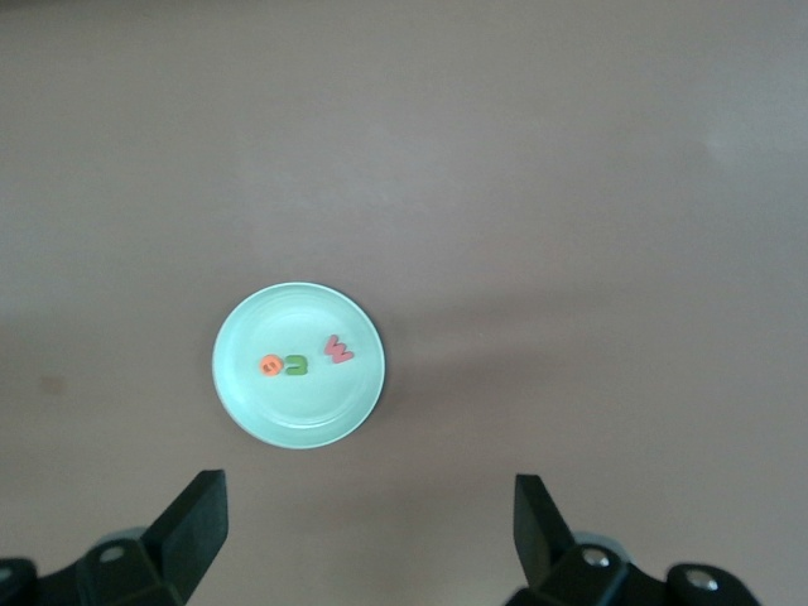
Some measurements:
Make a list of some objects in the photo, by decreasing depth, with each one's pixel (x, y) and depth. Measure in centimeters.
- turquoise plate: [297, 365]; 58.4 cm
- green letter: [297, 365]; 58.4 cm
- orange letter: [270, 365]; 58.0 cm

